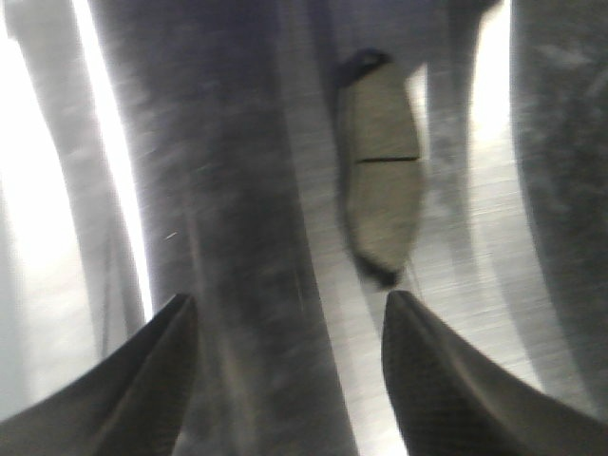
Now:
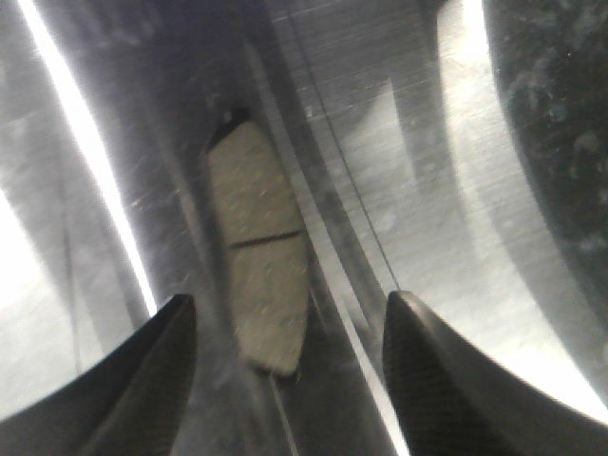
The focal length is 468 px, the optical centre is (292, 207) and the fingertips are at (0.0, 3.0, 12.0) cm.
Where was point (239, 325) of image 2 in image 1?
[361, 224]
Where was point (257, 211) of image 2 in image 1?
[388, 135]
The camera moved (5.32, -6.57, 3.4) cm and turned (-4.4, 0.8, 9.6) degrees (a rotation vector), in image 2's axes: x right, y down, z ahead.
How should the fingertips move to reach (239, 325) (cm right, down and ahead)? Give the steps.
Match in image 1: (361, 224)
Lens distortion: small
Corrected for the turn = (361, 224) rotated by (4.4, -0.8, -9.6) degrees = (353, 177)
Parallax in y = 177 - 325 = -148 px
Pixels from centre = 177 - 207 = -30 px
Depth = (focal length * move down - pixels from centre * move ahead) / parallax = (468 * (-6.57) - (-30) * 3.4) / (-148) = (-3074.76 - (-102)) / (-148) = -2972.76 / (-148) = 20.1 cm
Right of the camera = (x - centre x) * depth / focal length = (239 - 292) * 20.1 / 468 = -2.3 cm
Down from the camera = (y - centre y) * depth / focal length = (325 - 207) * 20.1 / 468 = 5.1 cm
From the fingertips = (right, down, depth) - fingertips = (-2.3, 5.1, 20.1) - (0.0, 3.0, 12.0) = (-2.3, 2.1, 8.1) cm
Would the fingertips close on that exact spot? no
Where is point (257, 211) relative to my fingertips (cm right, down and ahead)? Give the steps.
Match in image 1: (388, 135)
Lens distortion: small
Corrected for the turn = (388, 135) rotated by (4.4, -0.8, -9.6) degrees = (366, 83)
Parallax in y = 83 - 211 = -128 px
Pixels from centre = 83 - 207 = -124 px
Depth = (focal length * move down - pixels from centre * move ahead) / parallax = (468 * (-6.57) - (-124) * 3.4) / (-128) = (-3074.76 - (-421.6)) / (-128) = -2653.16 / (-128) = 20.7 cm
Right of the camera = (x - centre x) * depth / focal length = (257 - 292) * 20.7 / 468 = -1.5 cm
Down from the camera = (y - centre y) * depth / focal length = (211 - 207) * 20.7 / 468 = 0.2 cm
From the fingertips = (right, down, depth) - fingertips = (-1.5, 0.2, 20.7) - (0.0, 3.0, 12.0) = (-1.5, -2.8, 8.7) cm
Would the fingertips close on that exact spot? no
